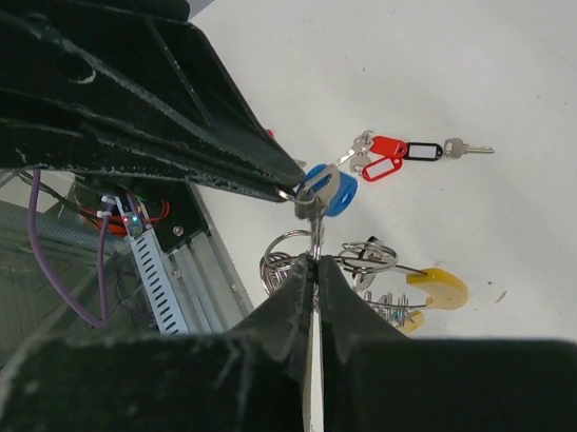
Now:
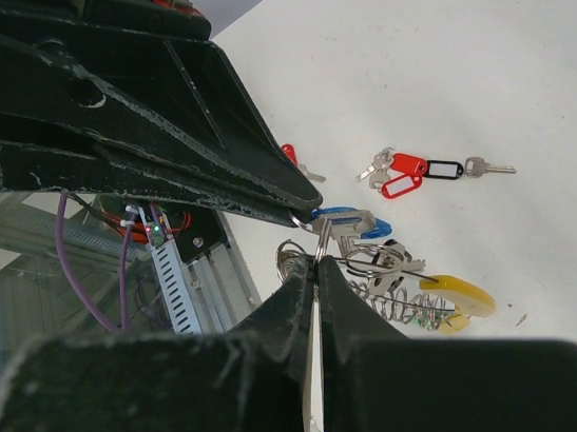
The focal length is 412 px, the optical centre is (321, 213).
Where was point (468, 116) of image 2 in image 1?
[446, 98]
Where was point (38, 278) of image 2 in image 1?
[12, 274]
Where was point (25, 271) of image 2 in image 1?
out of view
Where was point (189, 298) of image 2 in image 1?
[170, 288]
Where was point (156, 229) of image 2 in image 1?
[134, 219]
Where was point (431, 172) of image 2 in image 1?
[411, 154]
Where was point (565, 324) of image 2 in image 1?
[543, 299]
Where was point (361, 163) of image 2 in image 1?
[341, 147]
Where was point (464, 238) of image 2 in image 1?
[444, 219]
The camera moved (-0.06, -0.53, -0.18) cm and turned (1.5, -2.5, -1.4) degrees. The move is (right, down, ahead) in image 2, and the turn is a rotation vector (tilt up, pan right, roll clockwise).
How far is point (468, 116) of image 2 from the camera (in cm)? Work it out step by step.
In image 1: (446, 98)
Lens distortion: small
Corrected for the turn = (446, 98) rotated by (-1.5, 2.5, 1.4) degrees = (468, 111)
Shift in y = 111 - 116 = -5 px, too small to triangulate
Depth by eye ~ 47.7 cm
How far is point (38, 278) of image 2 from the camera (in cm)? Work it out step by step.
In image 1: (12, 274)
Lens distortion: small
Corrected for the turn = (12, 274) rotated by (-1.5, 2.5, 1.4) degrees = (37, 276)
Shift in y = 276 - 278 = -2 px, too small to triangulate
Depth by eye ~ 87.6 cm
